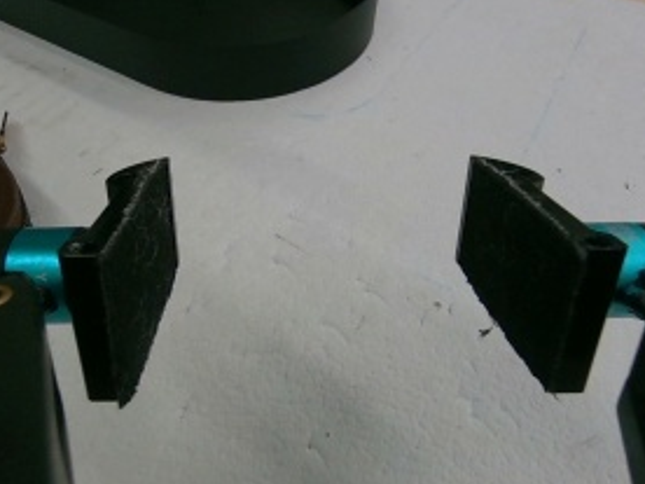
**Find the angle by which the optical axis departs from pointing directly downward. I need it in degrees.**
38

